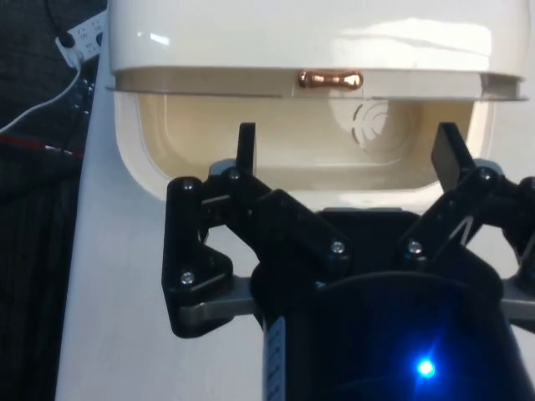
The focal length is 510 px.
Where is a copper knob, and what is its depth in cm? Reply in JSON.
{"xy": [332, 79], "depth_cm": 33.6}
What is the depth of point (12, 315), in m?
1.370
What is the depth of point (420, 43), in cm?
33.8
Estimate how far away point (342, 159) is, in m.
0.612
